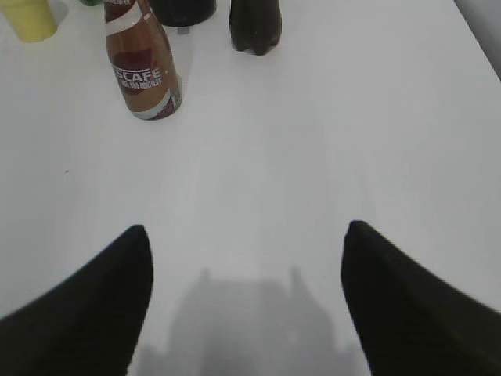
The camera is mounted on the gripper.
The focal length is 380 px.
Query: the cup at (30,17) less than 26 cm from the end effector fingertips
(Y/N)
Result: N
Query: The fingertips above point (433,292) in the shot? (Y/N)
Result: Y
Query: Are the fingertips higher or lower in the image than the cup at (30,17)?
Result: lower
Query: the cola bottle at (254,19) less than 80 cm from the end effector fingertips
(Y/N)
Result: Y
